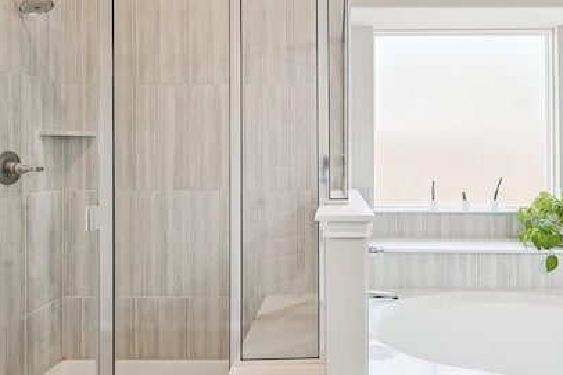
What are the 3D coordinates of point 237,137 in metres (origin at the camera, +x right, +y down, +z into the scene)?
(-0.15, -0.17, 1.91)

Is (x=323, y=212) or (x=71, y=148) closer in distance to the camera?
(x=323, y=212)

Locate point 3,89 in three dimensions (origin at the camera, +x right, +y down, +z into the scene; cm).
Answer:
(-101, -36, 212)

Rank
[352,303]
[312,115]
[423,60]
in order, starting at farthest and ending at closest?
[423,60]
[312,115]
[352,303]

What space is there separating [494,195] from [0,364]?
8.21 feet

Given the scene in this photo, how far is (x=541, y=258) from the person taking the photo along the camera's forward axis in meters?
2.69

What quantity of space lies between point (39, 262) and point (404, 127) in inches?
79.2

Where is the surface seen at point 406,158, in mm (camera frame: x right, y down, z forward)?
(733, -170, 3209)

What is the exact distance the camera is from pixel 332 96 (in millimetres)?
1870

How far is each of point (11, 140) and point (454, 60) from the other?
7.61 ft

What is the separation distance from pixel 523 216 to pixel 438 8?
46.1 inches

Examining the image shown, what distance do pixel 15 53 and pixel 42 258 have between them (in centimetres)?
76

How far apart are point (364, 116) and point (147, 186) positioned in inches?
58.1

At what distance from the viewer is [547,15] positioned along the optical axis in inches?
111

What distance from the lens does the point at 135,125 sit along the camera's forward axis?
1.98 metres

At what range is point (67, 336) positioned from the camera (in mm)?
2098

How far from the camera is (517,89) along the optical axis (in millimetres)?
3146

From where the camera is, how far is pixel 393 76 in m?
3.19

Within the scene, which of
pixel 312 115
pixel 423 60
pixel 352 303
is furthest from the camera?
pixel 423 60

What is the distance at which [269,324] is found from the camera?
191cm

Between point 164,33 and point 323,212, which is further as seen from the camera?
point 164,33

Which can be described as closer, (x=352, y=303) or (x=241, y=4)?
(x=352, y=303)

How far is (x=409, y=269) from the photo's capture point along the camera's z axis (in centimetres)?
277
